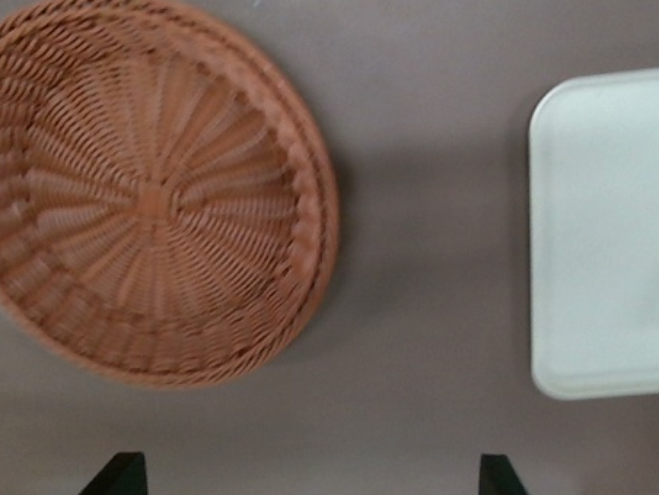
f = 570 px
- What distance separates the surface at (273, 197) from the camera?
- approximately 444 mm
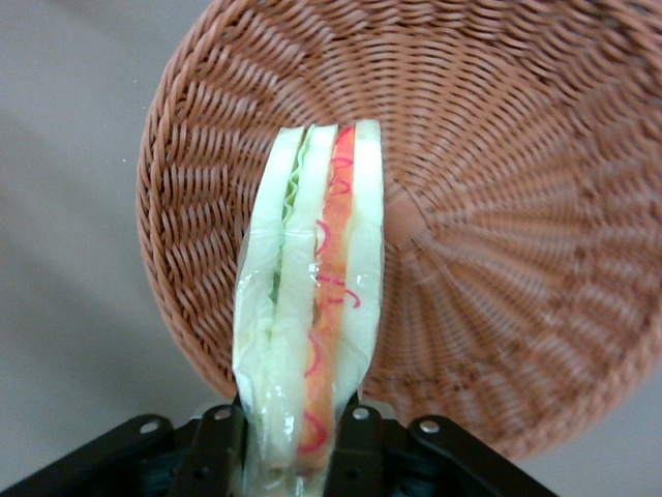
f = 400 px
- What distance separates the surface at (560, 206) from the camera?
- approximately 231 mm
